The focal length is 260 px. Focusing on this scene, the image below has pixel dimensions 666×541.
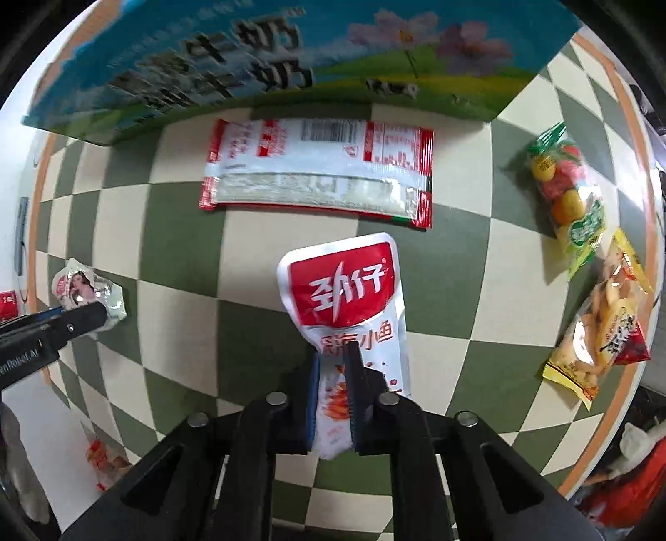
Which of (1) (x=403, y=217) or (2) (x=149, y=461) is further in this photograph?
(1) (x=403, y=217)

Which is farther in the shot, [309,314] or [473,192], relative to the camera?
[473,192]

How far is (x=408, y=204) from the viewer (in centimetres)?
14.8

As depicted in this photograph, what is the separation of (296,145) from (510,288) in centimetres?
17.5

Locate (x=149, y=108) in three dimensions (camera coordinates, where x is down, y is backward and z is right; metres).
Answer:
(-0.130, -0.123, -0.137)

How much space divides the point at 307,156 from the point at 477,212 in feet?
0.382

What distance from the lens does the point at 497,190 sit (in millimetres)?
143

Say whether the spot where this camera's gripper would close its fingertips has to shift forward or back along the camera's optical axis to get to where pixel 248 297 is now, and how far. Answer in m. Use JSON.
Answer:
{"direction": "forward", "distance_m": 0.039}

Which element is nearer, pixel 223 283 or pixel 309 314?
pixel 309 314

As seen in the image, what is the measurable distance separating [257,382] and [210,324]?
0.054 m

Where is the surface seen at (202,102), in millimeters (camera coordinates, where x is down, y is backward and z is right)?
(-130, -135, -92)

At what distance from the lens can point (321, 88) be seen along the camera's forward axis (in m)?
0.128

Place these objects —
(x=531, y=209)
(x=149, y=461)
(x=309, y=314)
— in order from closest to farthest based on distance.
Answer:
(x=149, y=461), (x=309, y=314), (x=531, y=209)

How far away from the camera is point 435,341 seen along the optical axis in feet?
0.522

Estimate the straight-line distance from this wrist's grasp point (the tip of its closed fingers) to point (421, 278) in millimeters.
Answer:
73

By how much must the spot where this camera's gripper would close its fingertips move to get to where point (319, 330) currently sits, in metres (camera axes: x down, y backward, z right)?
(-0.014, 0.013, -0.007)

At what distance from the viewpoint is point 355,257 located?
0.369 ft

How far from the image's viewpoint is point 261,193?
15.4cm

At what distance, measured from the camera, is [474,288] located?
15.3 centimetres

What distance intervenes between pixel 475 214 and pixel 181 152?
0.223 metres

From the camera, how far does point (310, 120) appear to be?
0.147 meters

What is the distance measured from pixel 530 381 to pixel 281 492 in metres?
0.256

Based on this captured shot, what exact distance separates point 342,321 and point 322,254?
0.031m

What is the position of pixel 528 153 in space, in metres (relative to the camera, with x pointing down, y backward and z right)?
(-0.095, -0.129, 0.145)

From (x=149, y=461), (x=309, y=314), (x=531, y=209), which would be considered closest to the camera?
(x=149, y=461)

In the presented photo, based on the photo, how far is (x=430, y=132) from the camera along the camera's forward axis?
0.467 feet

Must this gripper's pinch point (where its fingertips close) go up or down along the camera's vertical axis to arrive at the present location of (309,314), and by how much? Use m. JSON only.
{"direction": "up", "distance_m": 0.022}
